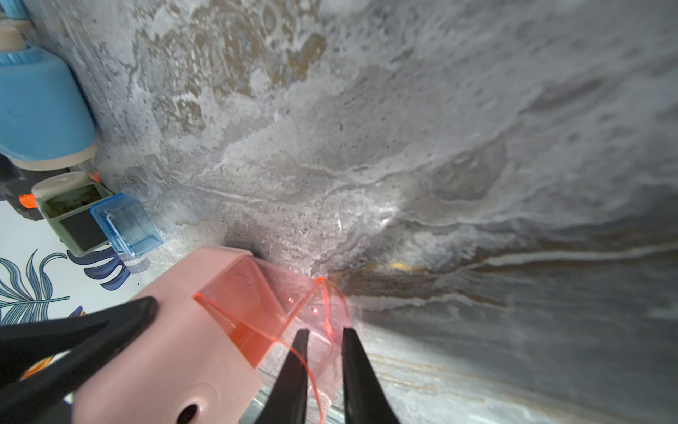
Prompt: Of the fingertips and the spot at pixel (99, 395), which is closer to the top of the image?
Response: the fingertips

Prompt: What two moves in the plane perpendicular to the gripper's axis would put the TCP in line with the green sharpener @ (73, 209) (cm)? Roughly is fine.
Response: left by 29 cm / down by 3 cm

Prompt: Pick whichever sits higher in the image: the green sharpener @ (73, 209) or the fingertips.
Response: the green sharpener @ (73, 209)

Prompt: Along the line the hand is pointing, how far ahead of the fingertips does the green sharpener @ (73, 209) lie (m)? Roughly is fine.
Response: 0.17 m

